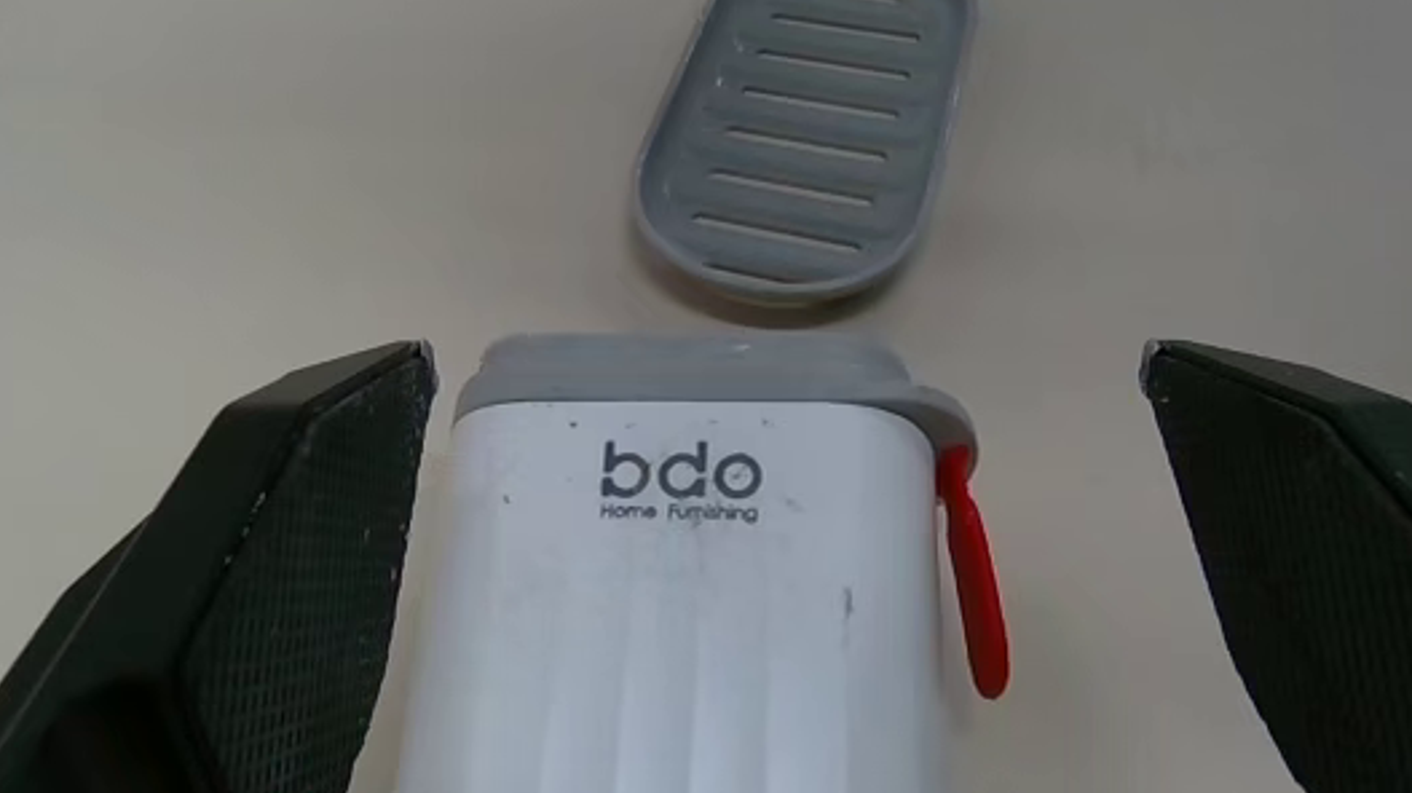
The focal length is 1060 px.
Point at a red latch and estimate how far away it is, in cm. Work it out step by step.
Location: (971, 553)
Edges: (952, 448), (997, 699)
Apparent span = √((997 − 952)² + (699 − 448)²) = 255 px
Actual span ≈ 3.2 cm
Depth = focal length × actual span / apparent span = 1060 × 3.2 / 255 = 13.3 cm
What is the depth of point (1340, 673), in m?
0.07
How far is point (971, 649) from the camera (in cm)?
13.7
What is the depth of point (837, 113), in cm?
20.6
